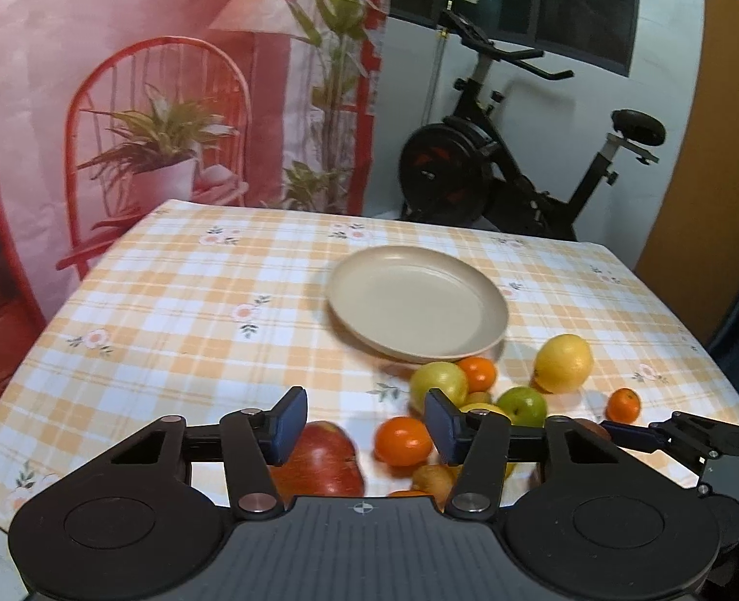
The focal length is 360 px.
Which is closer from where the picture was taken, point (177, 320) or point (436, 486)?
point (436, 486)

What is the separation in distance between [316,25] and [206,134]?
15.70 inches

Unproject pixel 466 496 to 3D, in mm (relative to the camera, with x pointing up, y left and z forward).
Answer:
(-38, -19, 62)

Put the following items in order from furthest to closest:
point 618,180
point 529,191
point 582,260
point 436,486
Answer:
point 618,180, point 529,191, point 582,260, point 436,486

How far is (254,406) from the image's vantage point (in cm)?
27.5

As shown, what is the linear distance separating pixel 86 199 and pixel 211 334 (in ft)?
1.346

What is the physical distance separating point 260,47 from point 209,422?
73.5 centimetres

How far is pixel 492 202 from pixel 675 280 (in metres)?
0.841

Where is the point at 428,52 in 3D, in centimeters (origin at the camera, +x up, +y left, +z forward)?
(120.3, -29.2, 144.8)

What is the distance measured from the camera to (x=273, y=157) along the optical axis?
817 mm

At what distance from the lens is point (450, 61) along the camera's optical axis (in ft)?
4.906

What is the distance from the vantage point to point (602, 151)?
0.978 metres

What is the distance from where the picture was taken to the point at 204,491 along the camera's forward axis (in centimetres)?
20.7

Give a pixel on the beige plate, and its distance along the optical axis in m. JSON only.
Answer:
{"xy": [488, 297], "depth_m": 0.412}

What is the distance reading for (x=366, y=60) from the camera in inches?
35.43

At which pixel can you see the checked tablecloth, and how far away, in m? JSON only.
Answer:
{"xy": [187, 292], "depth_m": 0.380}

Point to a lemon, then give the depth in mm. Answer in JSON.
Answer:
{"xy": [563, 363], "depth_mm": 291}

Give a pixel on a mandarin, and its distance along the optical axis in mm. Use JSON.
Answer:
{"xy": [623, 404], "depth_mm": 276}

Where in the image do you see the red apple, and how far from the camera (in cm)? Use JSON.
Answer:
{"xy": [321, 459], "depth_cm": 18.8}

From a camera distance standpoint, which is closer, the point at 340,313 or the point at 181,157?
the point at 340,313

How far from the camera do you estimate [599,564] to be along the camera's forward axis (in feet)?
0.121

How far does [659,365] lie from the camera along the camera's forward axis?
0.364 metres

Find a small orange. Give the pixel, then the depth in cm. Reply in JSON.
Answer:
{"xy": [403, 441], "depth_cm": 23.1}
